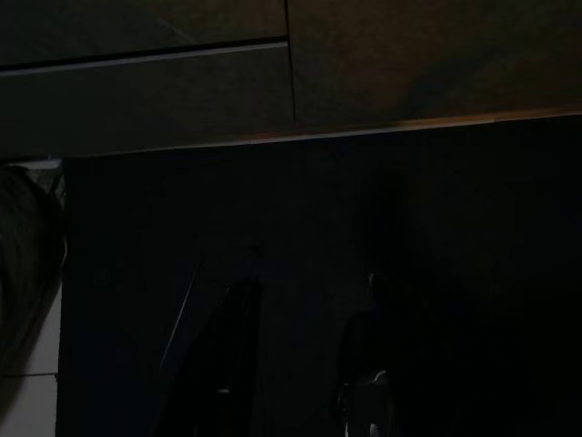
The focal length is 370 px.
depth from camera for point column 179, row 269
Roughly 73.4 centimetres from the viewpoint.
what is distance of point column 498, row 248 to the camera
Somewhere near 70.8 centimetres.
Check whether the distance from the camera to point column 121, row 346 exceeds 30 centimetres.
yes
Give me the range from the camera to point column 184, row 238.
Depth: 73.8 centimetres.
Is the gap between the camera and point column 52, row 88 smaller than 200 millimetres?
no
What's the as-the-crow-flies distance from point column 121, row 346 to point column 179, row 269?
Close to 18.8 centimetres.
